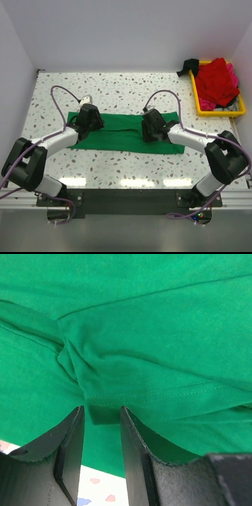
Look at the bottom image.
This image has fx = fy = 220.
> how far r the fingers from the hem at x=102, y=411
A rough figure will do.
0.01 m.
